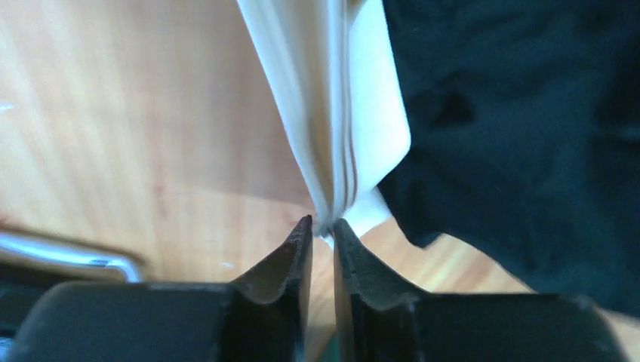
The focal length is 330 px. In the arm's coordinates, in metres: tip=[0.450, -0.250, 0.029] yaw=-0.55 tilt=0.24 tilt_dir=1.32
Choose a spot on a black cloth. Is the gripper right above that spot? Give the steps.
Black cloth: at (514, 179)
Going straight down, the gripper lands at: (324, 205)
Offset right in the picture ≈ 0.080 m
Offset up in the picture ≈ 0.025 m
Picture right, in the arm's axes = (cos(yaw), sin(yaw)) = (cos(-0.55), sin(-0.55)) = (0.853, -0.523)
Picture up, in the arm's axes = (-sin(yaw), cos(yaw)) = (0.523, 0.853)
Move = offset right × picture right + offset up × picture up = 0.080 × (0.853, -0.523) + 0.025 × (0.523, 0.853) = (0.081, -0.021) m
Goal = tip + move = (0.450, -0.250) + (0.081, -0.021) = (0.531, -0.271) m
Distance to move = √(0.081² + (-0.021)²) = 0.084 m
Lined up (within 0.02 m)? 0.084 ≥ 0.02, so no
